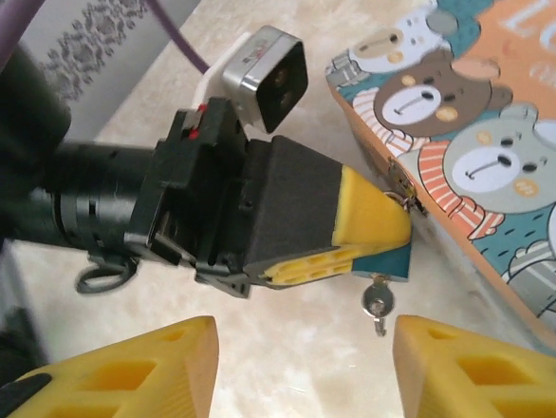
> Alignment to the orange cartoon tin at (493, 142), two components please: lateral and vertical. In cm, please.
right 7.3 and up 2.8
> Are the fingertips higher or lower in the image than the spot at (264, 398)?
Higher
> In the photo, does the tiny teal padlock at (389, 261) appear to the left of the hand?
Nope
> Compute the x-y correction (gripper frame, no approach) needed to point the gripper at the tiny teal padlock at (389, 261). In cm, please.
right 3.6 and down 2.3
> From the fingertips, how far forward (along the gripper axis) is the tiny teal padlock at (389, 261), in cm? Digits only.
6.3
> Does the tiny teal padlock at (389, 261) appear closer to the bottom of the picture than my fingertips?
Nope
